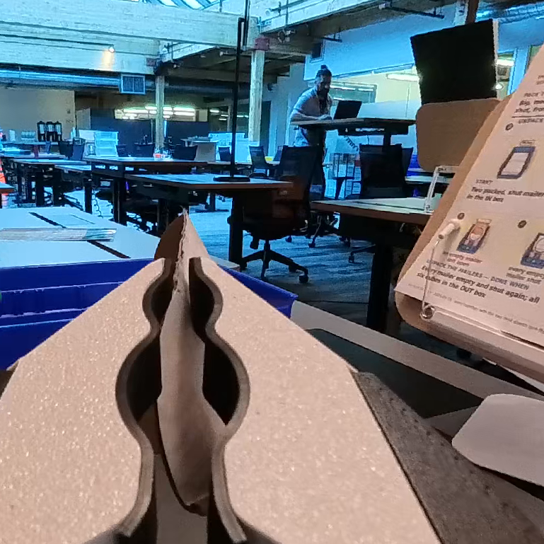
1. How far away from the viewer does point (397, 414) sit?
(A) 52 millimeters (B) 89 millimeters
(B) 89 millimeters
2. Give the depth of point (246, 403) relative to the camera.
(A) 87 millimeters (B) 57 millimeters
(A) 87 millimeters
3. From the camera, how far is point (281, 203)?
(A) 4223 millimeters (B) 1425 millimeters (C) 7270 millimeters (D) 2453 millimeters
(A) 4223 millimeters
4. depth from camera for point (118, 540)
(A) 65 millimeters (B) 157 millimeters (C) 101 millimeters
(A) 65 millimeters
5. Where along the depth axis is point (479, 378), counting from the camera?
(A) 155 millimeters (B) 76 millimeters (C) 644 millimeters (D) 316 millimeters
(C) 644 millimeters
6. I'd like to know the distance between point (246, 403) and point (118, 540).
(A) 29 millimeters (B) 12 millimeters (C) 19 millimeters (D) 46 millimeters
(A) 29 millimeters
